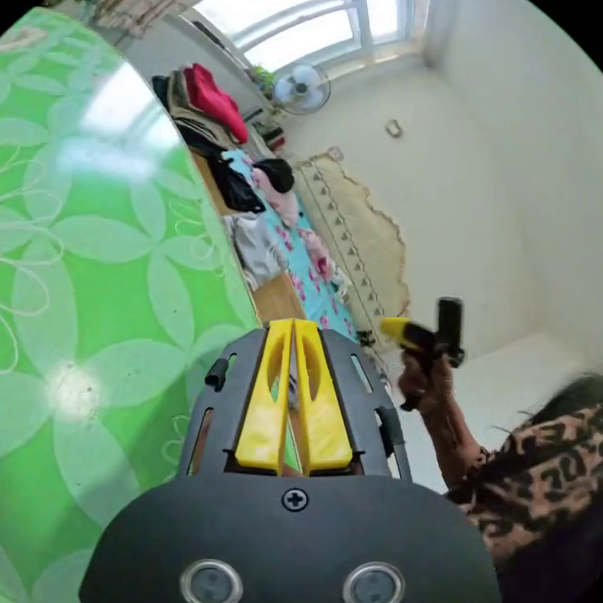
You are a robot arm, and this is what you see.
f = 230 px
Question: Tell me the distance from the camera to point (401, 136).
Answer: 2.30 meters.

Question: Can you tell if point (370, 217) is more than 5 meters away from the camera?
Answer: No.

Question: i need the depth for point (445, 225)
Answer: 2.31 meters.

Question: Now find how far point (433, 228) is from point (316, 167).
Answer: 1.61 meters.

Question: Where along the depth axis is point (316, 167), counting from the camera?
Answer: 2.70 meters.

Question: Based on this photo, what's the distance between point (401, 136) and point (356, 240)?
Answer: 1.52 meters.

